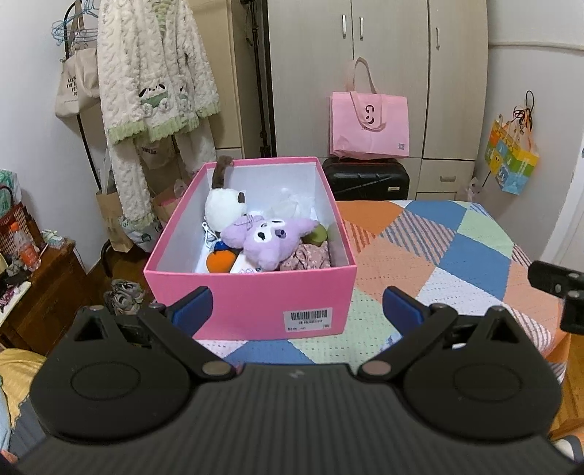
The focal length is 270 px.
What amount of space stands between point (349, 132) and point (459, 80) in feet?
2.070

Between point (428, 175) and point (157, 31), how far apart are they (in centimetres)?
134.6

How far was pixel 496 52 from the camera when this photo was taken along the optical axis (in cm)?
82.4

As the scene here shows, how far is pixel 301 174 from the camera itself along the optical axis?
47.9cm

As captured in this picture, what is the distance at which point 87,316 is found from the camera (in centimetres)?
7.3

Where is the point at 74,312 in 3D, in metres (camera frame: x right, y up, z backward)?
(-0.817, -0.322, -0.725)

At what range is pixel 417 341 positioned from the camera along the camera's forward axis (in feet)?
0.227

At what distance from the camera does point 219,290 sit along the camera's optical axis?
0.786ft

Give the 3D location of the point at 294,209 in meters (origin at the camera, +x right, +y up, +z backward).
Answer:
(0.000, 0.027, -0.456)

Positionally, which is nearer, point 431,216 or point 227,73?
point 431,216

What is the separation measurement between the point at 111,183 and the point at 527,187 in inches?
74.40

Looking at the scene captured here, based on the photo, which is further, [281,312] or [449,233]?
[449,233]

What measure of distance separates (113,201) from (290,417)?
1376 mm

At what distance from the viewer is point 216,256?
1.166ft

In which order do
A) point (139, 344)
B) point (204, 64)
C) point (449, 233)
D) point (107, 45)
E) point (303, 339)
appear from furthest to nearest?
1. point (204, 64)
2. point (107, 45)
3. point (449, 233)
4. point (303, 339)
5. point (139, 344)

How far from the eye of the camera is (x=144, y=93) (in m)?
0.717

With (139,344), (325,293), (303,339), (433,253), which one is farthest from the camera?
(433,253)

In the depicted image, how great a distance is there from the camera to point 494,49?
83.1 centimetres

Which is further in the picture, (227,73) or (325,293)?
(227,73)

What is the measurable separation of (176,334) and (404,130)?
1.103m

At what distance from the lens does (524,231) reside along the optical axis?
0.818 m

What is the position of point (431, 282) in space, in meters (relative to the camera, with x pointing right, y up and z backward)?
(0.199, -0.082, -0.355)

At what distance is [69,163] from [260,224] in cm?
128.4
